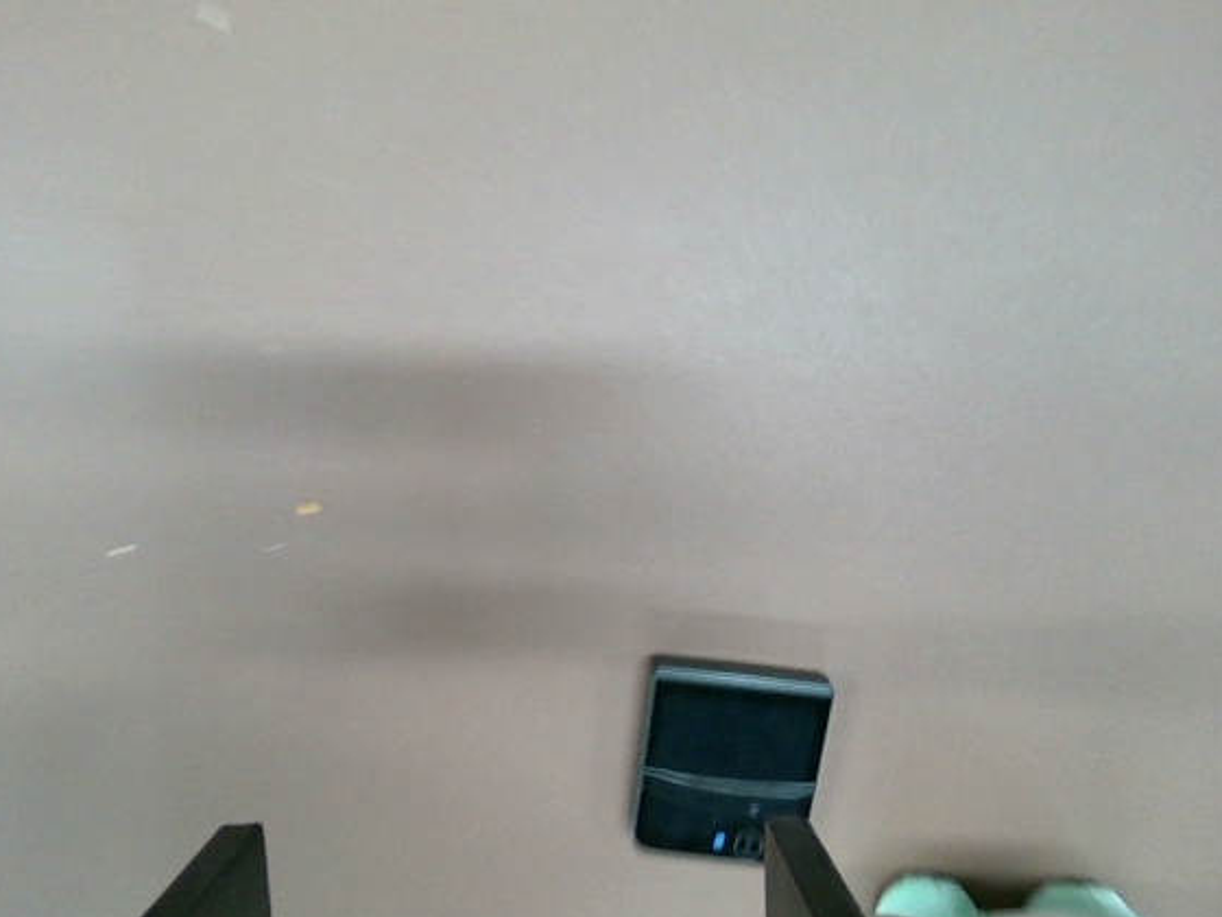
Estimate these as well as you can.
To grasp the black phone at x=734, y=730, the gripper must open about 0.071 m.
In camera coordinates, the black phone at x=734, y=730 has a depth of 0.336 m.
